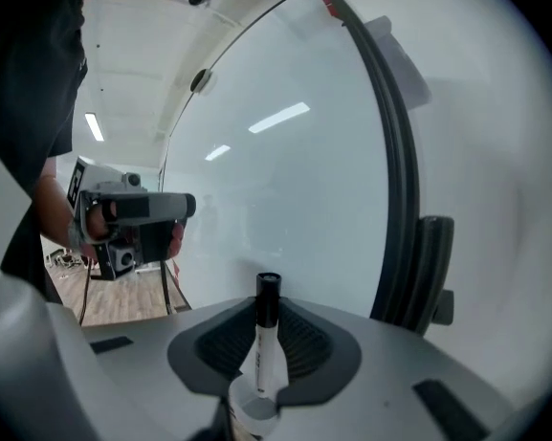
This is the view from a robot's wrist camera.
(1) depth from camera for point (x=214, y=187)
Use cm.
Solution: approximately 26.1 cm
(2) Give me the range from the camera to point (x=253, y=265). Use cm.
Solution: approximately 18.0 cm
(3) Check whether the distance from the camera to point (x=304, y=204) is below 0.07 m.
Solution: no
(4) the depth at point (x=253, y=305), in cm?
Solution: approximately 9.6 cm
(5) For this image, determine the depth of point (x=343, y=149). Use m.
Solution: approximately 0.108 m
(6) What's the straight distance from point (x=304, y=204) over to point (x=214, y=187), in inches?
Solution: approximately 7.8 in
